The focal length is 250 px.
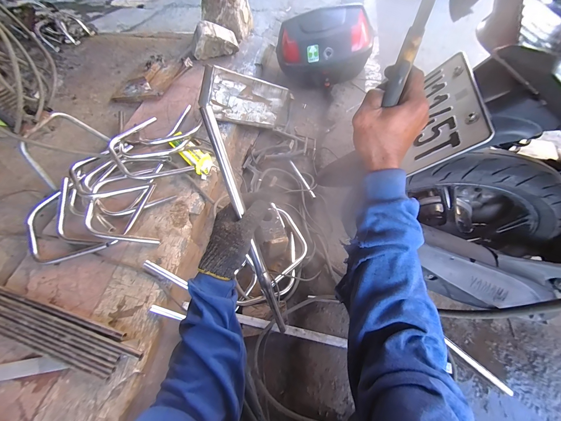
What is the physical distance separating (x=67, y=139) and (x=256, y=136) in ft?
2.842

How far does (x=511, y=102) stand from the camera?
1.032ft

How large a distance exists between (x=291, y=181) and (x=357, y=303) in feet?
2.790

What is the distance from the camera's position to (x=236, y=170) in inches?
45.37

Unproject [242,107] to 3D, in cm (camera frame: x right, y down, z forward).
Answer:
(-18.2, -48.6, 116.2)

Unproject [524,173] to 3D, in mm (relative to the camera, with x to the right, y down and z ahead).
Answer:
(436, -67, 438)

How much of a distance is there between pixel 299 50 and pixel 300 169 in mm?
689

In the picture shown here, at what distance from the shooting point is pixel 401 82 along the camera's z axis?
27.1 centimetres

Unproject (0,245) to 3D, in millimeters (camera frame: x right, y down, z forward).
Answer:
(-957, 121, 840)

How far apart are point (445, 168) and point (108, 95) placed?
1512mm

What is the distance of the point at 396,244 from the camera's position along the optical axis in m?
0.281

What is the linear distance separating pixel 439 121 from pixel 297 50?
121.8 centimetres

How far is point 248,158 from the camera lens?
3.953 feet

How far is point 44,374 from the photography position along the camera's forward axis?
0.636 metres

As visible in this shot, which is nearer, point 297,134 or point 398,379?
point 398,379

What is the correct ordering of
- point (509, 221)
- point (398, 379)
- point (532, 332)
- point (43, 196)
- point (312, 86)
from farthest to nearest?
point (312, 86), point (43, 196), point (532, 332), point (509, 221), point (398, 379)

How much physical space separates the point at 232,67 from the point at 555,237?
155.0cm

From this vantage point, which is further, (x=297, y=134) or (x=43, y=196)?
(x=297, y=134)

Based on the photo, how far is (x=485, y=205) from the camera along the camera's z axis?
0.621 metres

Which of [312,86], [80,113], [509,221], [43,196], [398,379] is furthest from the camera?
[312,86]

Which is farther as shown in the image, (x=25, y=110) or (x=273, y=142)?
(x=273, y=142)

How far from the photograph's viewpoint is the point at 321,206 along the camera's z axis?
1.038m

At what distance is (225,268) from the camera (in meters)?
0.365
